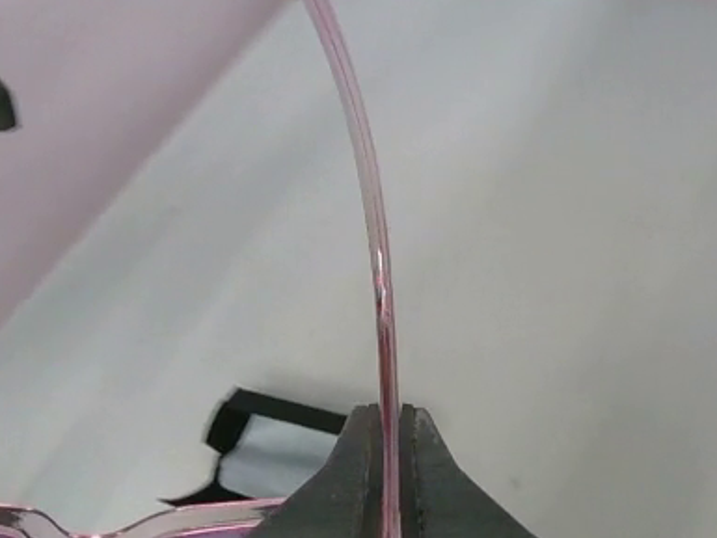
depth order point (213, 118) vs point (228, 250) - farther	point (213, 118)
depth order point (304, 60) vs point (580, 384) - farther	point (304, 60)
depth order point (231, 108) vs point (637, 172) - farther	point (231, 108)
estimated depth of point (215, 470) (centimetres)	54.3
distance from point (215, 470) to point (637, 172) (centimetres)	39.2
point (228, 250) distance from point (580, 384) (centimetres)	36.4
